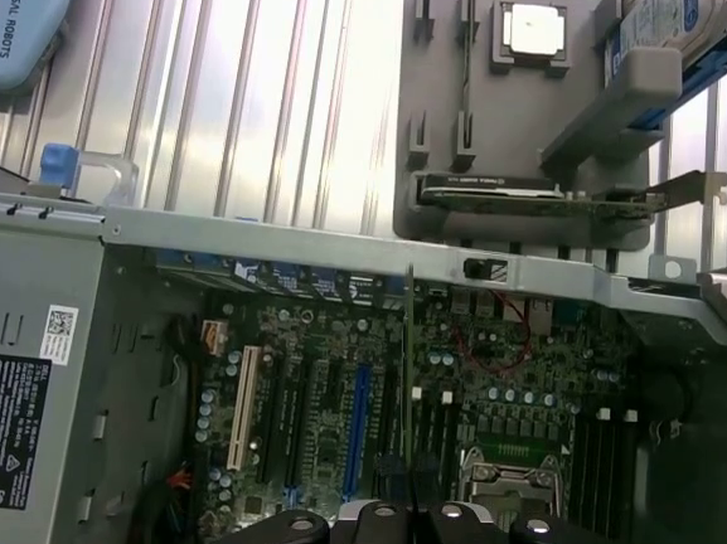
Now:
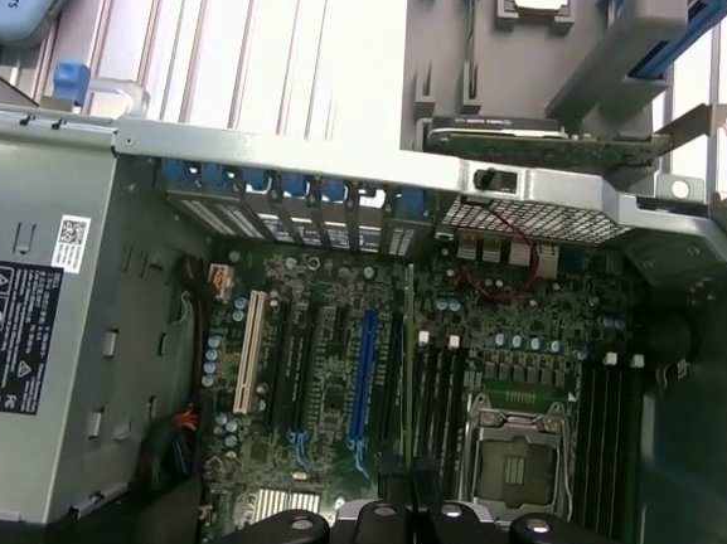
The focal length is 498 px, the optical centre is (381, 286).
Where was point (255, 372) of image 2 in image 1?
[248, 427]
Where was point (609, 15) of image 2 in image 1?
[605, 62]
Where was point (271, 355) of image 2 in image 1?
[265, 409]
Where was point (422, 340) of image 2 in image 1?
[415, 396]
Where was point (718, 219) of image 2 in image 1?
[710, 301]
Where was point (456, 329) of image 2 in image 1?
[450, 382]
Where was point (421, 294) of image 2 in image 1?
[414, 347]
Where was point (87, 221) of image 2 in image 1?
[75, 311]
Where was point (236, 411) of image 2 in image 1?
[229, 467]
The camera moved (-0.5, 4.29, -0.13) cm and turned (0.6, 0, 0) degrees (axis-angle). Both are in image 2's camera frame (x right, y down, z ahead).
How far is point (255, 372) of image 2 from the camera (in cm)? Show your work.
In image 1: (248, 427)
Lens distortion: small
With the camera's turn undone = (248, 427) rotated by (-0.6, 0, 0) degrees = (248, 433)
Disparity in y = 433 - 372 = 61 px
Pixels from centre = 433 - 286 = 147 px
Depth = (focal length * move down - pixels from centre * move ahead) / disparity = (498 * 4.29 - 147 * (-0.13)) / 61 = (2136.42 - (-19.11)) / 61 = 2155.53 / 61 = 35.3 cm
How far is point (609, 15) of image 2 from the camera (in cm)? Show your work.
In image 1: (605, 62)
Lens distortion: small
With the camera's turn undone = (605, 62) rotated by (-0.6, 0, 0) degrees = (604, 68)
Disparity in y = 68 - 15 = 53 px
Pixels from centre = 68 - 286 = -218 px
Depth = (focal length * move down - pixels from centre * move ahead) / disparity = (498 * 4.29 - (-218) * (-0.13)) / 53 = (2136.42 - 28.34) / 53 = 2108.08 / 53 = 39.8 cm
